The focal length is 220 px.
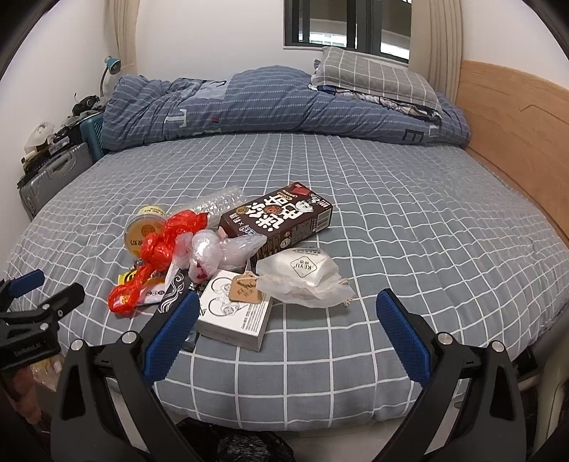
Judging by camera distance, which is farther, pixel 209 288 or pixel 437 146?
pixel 437 146

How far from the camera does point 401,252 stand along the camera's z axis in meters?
0.326

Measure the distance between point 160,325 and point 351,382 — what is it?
0.198 meters

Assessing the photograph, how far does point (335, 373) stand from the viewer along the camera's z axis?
0.189 metres

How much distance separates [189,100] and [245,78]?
10.83 inches

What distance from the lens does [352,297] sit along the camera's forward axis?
261 mm

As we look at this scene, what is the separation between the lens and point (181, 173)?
22.13 inches

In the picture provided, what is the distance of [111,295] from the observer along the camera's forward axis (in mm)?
213

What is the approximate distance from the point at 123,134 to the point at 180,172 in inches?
23.89

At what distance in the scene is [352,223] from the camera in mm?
383

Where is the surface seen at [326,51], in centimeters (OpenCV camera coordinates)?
(19.5, -96.1, 86.3)

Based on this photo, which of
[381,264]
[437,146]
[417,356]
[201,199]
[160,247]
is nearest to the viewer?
[417,356]

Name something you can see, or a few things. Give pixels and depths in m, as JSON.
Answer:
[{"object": "translucent pouch", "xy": [302, 275], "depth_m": 0.248}, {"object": "quilt", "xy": [285, 107], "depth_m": 0.796}, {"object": "brown paper tag", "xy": [247, 292], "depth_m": 0.218}, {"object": "white box", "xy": [233, 313], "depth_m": 0.197}, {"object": "brown carton", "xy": [281, 219], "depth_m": 0.311}]

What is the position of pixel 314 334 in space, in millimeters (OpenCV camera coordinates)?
(27, 112, 219)

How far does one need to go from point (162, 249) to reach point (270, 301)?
158 mm

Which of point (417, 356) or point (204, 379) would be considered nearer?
point (417, 356)

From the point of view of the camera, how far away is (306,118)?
0.827m

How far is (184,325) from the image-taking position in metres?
0.088
